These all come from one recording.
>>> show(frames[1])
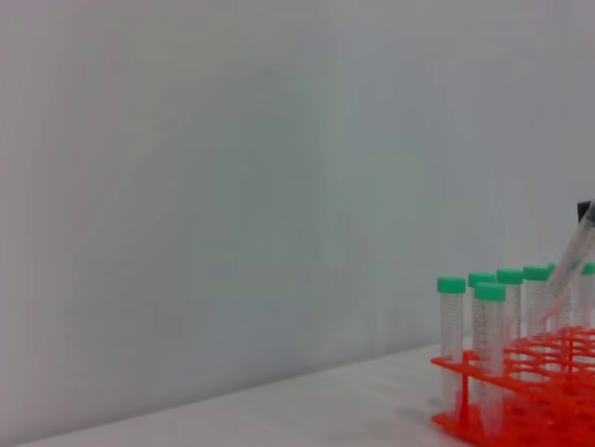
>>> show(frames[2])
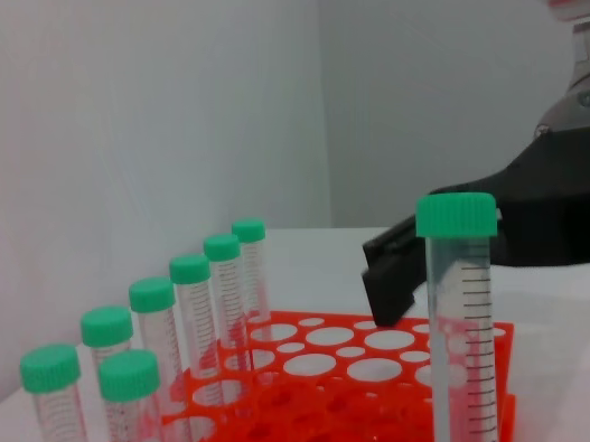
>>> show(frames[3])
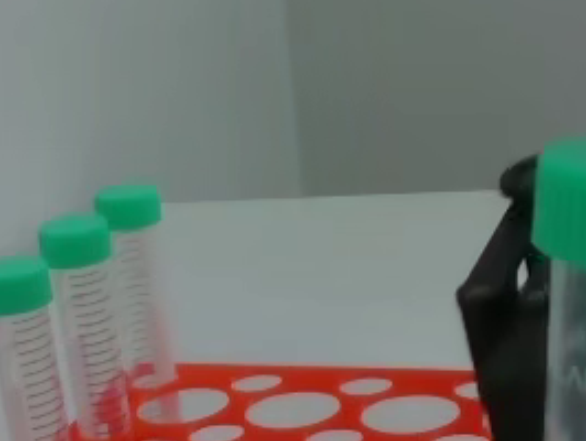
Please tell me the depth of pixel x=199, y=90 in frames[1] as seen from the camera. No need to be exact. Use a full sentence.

In camera coordinates, pixel x=199, y=90 in frames[1] has a depth of 21 in.

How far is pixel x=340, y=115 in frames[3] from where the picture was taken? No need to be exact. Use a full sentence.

The camera is separated from pixel x=340, y=115 in frames[3] by 45 in.

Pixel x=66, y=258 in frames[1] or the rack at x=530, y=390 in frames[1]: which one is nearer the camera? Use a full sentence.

Between pixel x=66, y=258 in frames[1] and the rack at x=530, y=390 in frames[1], the one closer to the camera is the rack at x=530, y=390 in frames[1].

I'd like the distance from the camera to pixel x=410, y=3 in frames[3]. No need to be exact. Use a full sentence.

From the look of it, pixel x=410, y=3 in frames[3] is 43 in from the camera.

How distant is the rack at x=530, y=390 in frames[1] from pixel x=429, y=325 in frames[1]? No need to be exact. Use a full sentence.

Going straight from pixel x=429, y=325 in frames[1] to the rack at x=530, y=390 in frames[1] covers 13 in.

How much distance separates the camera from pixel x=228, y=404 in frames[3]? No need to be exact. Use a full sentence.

From the lens, pixel x=228, y=404 in frames[3] is about 16 in away.

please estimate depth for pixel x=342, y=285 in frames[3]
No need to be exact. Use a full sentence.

From the lens, pixel x=342, y=285 in frames[3] is about 27 in away.

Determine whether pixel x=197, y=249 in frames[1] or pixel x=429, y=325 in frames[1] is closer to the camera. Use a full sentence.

From the camera's viewpoint, the closer of pixel x=197, y=249 in frames[1] and pixel x=429, y=325 in frames[1] is pixel x=197, y=249 in frames[1].

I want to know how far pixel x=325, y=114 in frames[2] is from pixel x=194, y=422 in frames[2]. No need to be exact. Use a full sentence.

Taking depth into account, pixel x=325, y=114 in frames[2] and pixel x=194, y=422 in frames[2] are 33 in apart.

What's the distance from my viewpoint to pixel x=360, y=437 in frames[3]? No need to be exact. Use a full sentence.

In camera coordinates, pixel x=360, y=437 in frames[3] has a depth of 15 in.

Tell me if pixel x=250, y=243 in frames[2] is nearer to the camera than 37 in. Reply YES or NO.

YES

